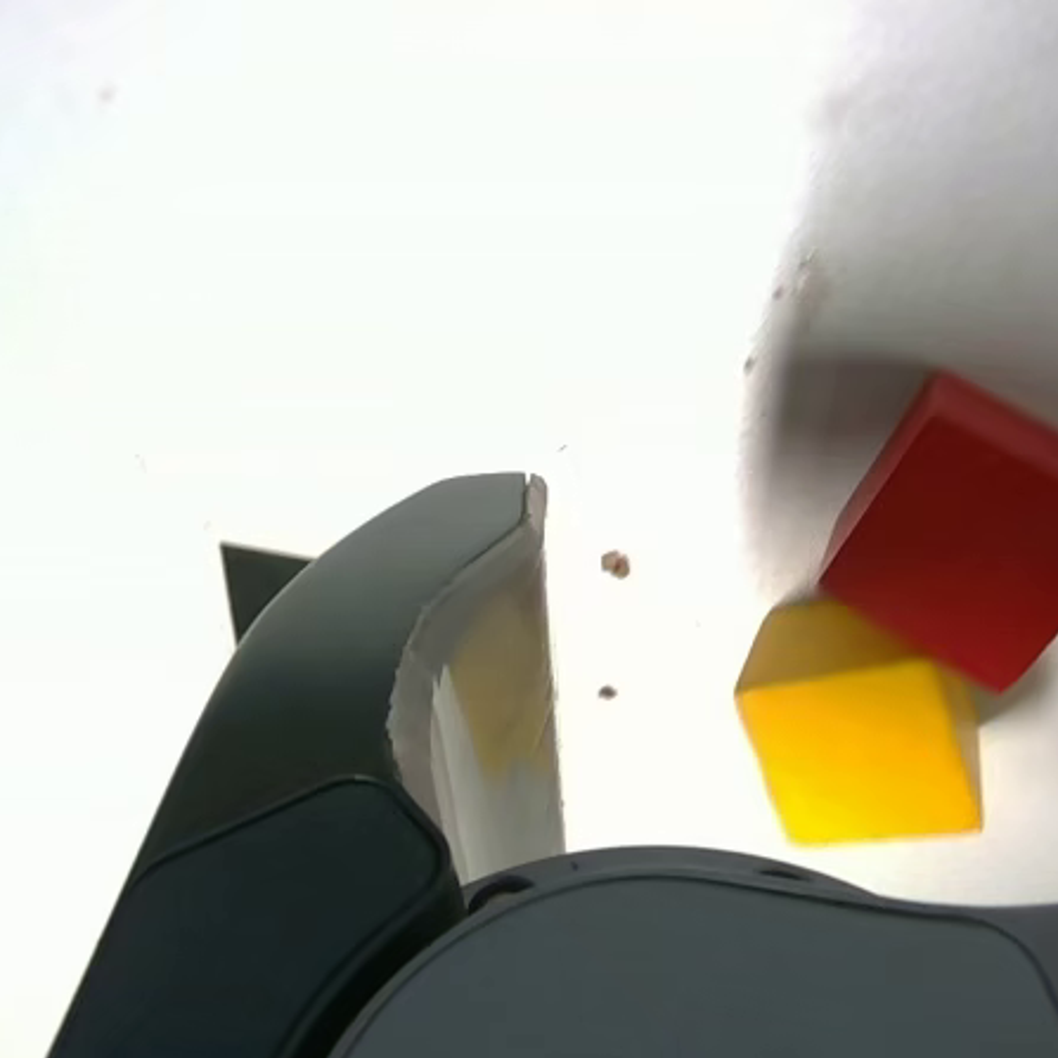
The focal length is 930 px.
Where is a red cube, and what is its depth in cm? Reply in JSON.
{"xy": [988, 521], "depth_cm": 16.1}
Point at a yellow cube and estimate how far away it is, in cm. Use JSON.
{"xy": [857, 723], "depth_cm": 18.8}
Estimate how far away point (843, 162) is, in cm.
18.2
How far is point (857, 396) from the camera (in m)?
0.199
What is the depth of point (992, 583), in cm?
16.5
